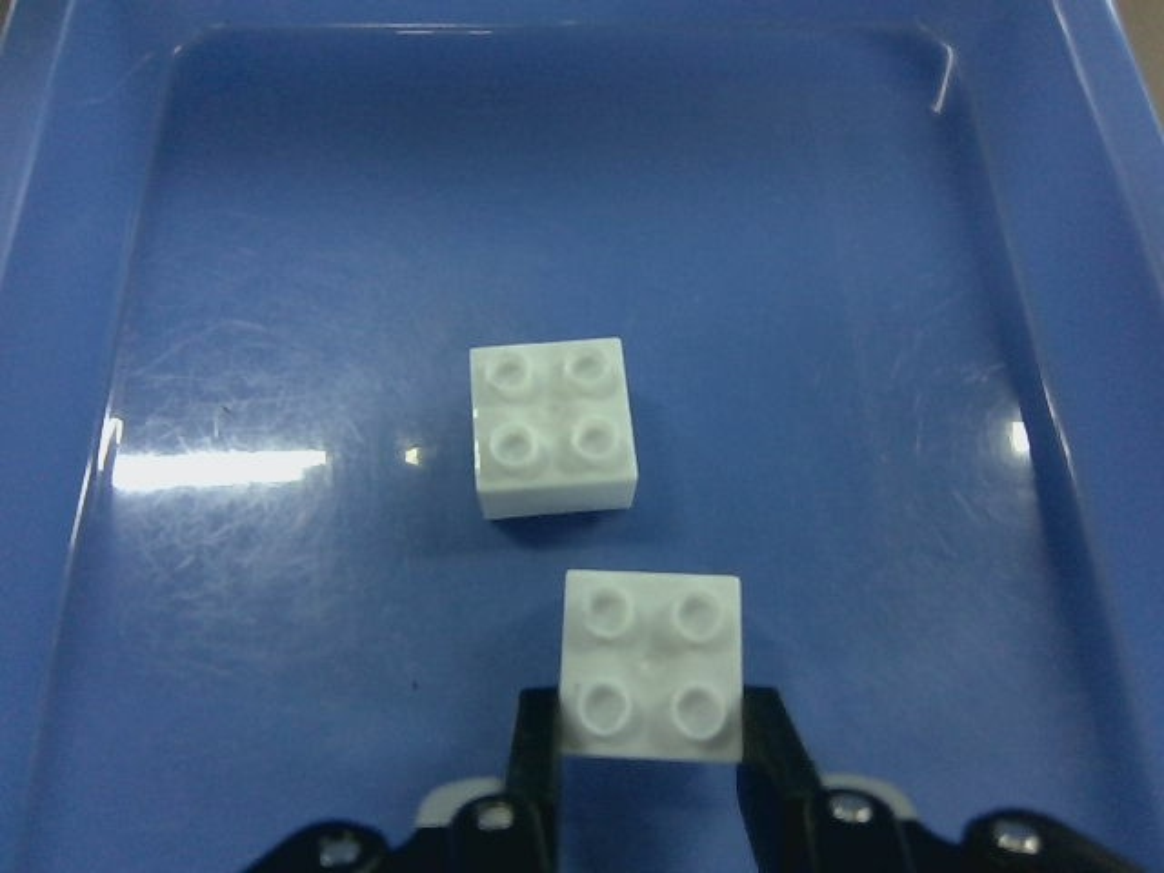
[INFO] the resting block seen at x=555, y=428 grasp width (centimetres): 3.1
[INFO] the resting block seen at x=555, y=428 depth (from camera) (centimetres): 16.8
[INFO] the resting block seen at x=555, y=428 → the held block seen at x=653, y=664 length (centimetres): 5.0
